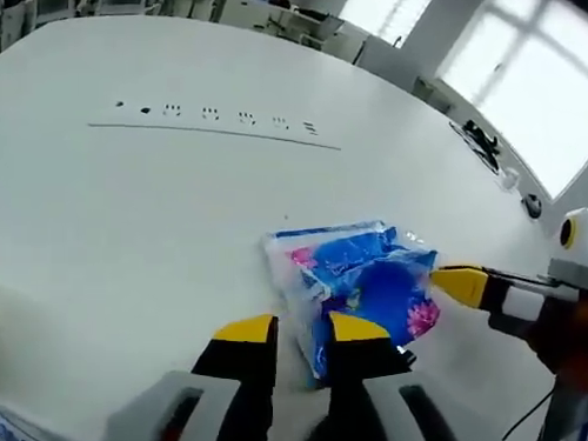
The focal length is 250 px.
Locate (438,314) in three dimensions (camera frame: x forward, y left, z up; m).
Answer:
(0.166, -0.115, -0.077)

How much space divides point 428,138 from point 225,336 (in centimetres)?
65.5

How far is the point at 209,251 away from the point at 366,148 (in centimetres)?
27.4

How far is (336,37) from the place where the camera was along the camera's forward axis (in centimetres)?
229.3

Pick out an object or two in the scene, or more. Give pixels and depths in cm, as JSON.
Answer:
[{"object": "blue bag", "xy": [359, 286], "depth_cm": 15.5}, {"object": "white desk", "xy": [153, 198], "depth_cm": 15.9}]

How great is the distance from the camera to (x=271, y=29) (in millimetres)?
2295

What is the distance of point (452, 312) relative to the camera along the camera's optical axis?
0.21 metres

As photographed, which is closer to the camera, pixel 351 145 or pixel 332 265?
pixel 332 265

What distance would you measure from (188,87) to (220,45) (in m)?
0.24

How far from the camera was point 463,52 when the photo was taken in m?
1.58

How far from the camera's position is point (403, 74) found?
49.32 inches

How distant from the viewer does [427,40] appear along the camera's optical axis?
6.070 ft

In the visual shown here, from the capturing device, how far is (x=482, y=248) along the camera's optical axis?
1.065 feet

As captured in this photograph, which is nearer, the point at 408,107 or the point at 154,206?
the point at 154,206

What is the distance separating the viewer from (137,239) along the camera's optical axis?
13.7 cm

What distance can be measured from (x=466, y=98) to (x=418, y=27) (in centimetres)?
106.5

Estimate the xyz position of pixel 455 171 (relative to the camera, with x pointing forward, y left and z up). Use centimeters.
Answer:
(49.8, -38.8, 11.5)
